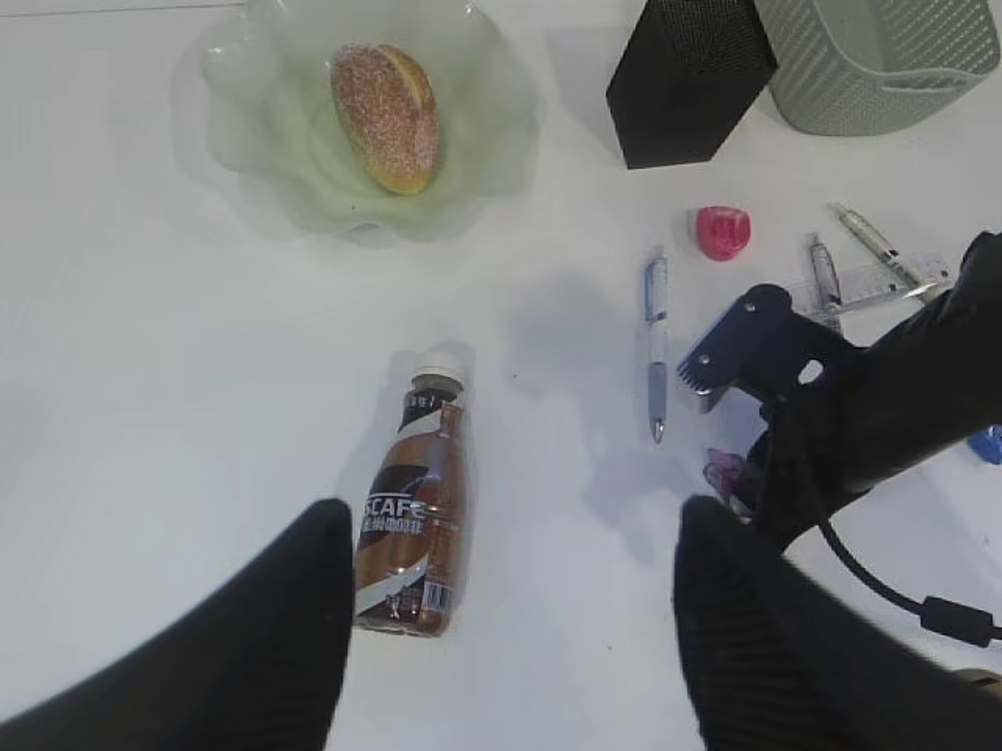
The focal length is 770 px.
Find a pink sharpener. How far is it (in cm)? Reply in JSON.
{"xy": [720, 233], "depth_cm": 56.9}
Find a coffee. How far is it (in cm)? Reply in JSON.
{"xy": [415, 518], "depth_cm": 41.9}
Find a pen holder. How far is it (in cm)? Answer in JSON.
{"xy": [688, 71], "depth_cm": 49.5}
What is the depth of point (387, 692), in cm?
44.1
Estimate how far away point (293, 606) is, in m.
0.089
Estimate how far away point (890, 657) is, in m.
0.076
